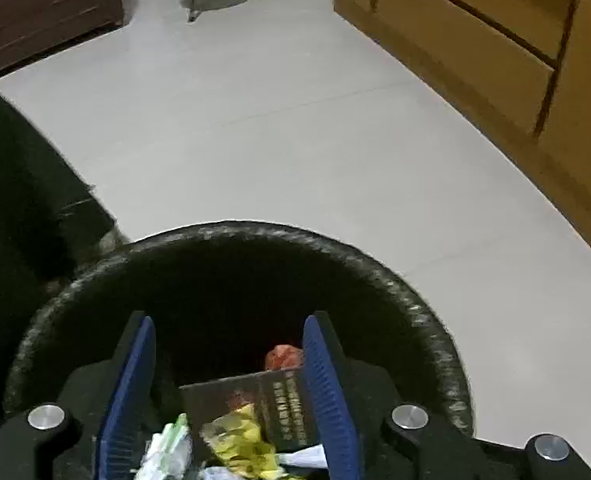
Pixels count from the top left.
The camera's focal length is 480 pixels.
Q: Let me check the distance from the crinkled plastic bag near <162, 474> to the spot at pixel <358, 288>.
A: ~16.3 cm.
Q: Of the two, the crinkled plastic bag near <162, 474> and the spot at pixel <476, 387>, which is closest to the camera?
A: The crinkled plastic bag near <162, 474>.
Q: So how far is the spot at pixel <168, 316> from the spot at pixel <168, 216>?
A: ~69.8 cm.
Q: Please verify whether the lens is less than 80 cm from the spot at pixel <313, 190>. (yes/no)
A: No.
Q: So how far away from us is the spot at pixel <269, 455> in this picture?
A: ~27.6 cm.
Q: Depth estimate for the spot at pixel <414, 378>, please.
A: ~25.6 cm.
